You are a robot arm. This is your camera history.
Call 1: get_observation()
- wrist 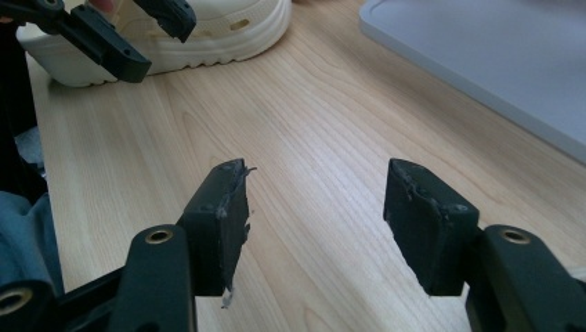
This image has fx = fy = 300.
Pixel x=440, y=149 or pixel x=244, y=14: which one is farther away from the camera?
pixel x=244, y=14
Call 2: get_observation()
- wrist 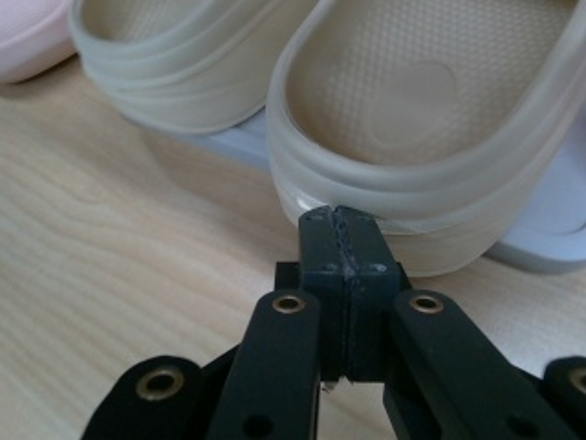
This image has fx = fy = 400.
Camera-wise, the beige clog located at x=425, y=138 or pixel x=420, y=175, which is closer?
pixel x=420, y=175
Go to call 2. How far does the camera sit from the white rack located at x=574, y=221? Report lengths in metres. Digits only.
0.132
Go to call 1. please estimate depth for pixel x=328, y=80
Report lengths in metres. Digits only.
0.251
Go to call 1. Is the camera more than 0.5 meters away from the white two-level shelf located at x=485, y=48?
No
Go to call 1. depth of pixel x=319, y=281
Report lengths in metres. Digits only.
0.172
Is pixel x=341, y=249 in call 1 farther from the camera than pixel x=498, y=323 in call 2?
Yes
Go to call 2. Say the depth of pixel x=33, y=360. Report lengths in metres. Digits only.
0.164
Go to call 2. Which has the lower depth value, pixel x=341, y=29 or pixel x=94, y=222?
pixel x=341, y=29
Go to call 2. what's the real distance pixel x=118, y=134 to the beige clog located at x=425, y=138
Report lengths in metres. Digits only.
0.163
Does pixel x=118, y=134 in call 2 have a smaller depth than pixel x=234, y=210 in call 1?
No
